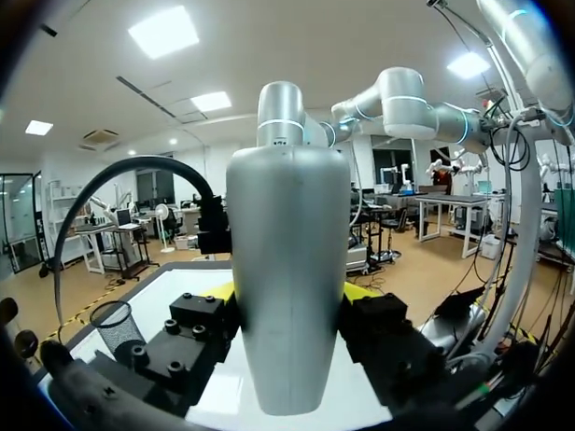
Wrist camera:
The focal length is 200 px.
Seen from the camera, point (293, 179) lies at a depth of 0.069 m.
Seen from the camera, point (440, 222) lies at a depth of 2.760 m.
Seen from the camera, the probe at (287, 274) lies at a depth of 0.074 m.
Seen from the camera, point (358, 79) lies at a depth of 2.393 m.
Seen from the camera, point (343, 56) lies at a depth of 1.810 m.
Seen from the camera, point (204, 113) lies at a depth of 3.191 m.
